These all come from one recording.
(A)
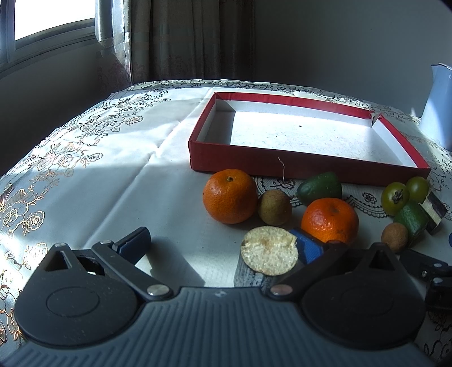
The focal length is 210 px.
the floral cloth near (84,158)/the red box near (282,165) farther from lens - the floral cloth
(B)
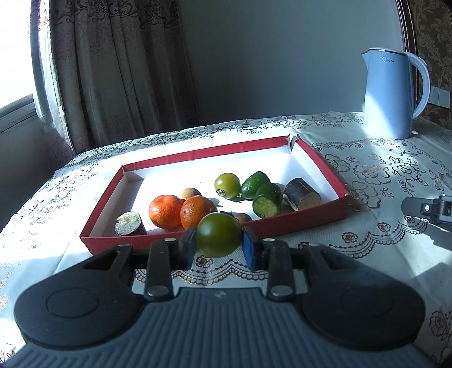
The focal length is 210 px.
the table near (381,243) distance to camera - 17.2cm
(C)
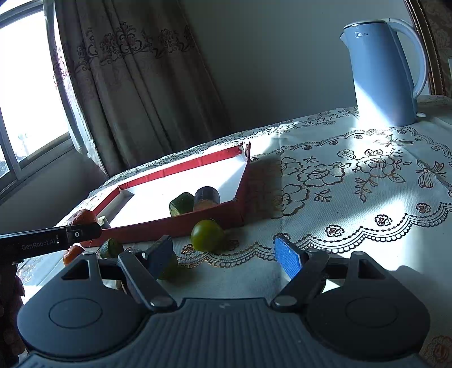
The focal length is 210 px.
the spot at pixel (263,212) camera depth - 24.7cm
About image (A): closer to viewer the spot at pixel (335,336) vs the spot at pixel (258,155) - the spot at pixel (335,336)
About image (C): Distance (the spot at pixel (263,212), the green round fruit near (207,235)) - 7.7cm
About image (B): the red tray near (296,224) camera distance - 20.7cm
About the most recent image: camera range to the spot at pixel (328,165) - 28.9cm
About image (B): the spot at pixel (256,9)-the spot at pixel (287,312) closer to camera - the spot at pixel (287,312)
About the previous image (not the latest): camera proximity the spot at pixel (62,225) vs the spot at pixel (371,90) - the spot at pixel (62,225)
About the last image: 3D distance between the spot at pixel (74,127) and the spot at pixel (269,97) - 107.2cm
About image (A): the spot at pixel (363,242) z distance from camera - 14.4cm
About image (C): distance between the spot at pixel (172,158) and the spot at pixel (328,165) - 49.9cm
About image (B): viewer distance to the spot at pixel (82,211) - 30.8cm
